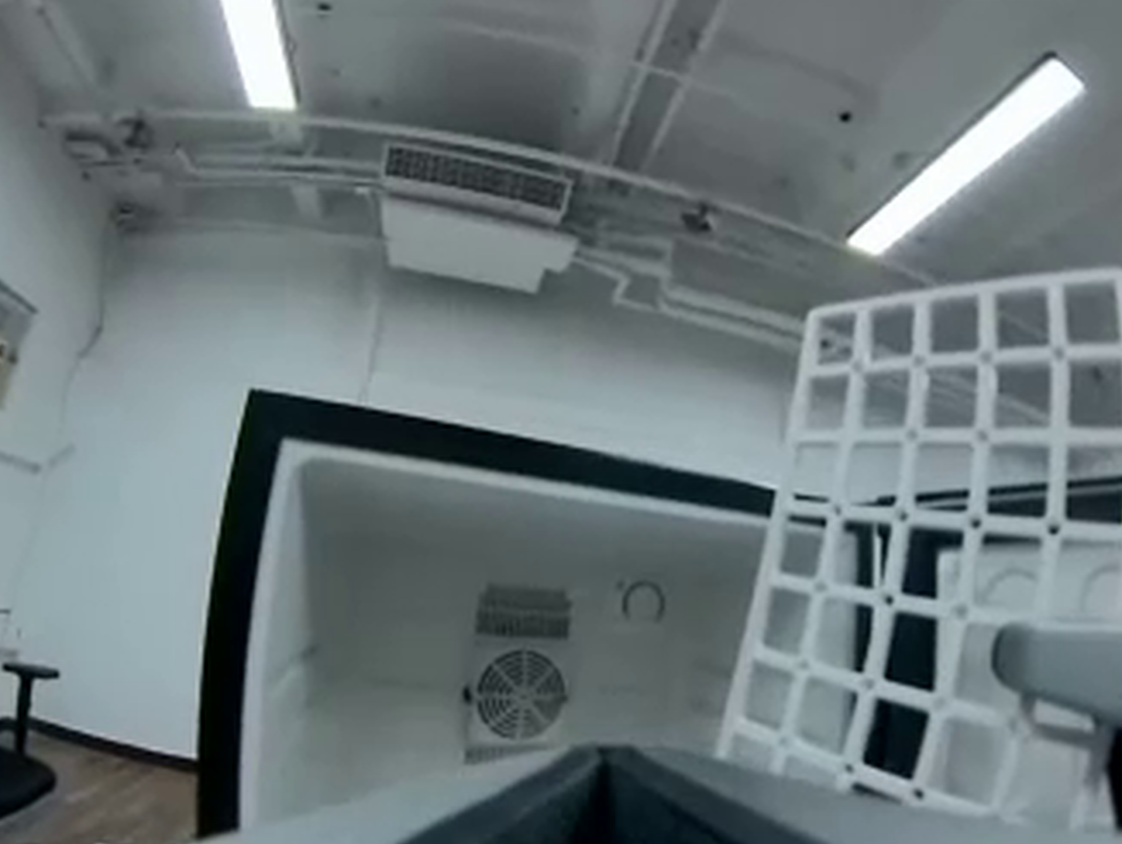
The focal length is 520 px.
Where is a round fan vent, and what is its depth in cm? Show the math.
Pixel: (517, 690)
Edge pixels: (476, 694), (566, 694)
Size in pixels = 566 − 476 = 90 px
Actual size ≈ 8.2 cm
Depth = focal length × actual size / size in pixels = 520 × 8.2 / 90 = 47.4 cm
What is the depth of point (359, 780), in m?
0.39
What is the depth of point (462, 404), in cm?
279.4
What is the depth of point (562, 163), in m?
2.07
